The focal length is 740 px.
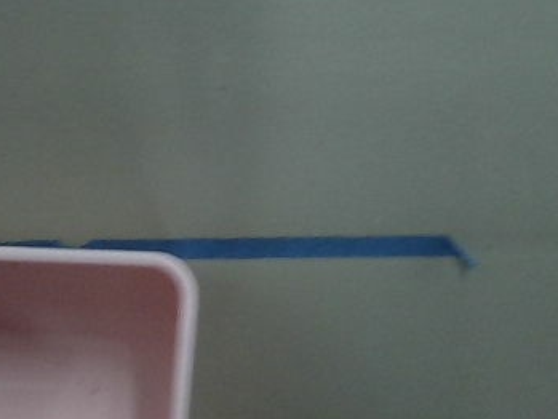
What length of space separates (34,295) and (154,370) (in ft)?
0.220

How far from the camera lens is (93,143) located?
1.131 feet

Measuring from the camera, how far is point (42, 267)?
0.342 m

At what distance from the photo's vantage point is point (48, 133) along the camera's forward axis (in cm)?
34.3

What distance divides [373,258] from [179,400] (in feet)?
0.447

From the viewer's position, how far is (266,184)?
13.81 inches

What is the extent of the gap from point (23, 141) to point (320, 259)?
0.152 m

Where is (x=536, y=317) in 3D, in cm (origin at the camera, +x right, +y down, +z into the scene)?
(11.7, 4.9, 36.0)

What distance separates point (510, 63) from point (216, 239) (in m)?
0.160

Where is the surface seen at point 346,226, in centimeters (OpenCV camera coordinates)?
(3.1, 0.8, 35.3)

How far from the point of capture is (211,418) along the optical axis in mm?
351

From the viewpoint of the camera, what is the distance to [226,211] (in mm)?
350

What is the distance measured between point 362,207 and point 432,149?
4.2 cm

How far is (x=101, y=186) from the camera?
1.134 ft

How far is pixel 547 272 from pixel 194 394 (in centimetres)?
17.3

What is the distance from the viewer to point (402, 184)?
0.355 meters

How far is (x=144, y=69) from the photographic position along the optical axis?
0.346 meters

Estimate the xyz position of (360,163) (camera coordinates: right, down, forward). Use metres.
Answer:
(0.038, -0.022, 0.353)
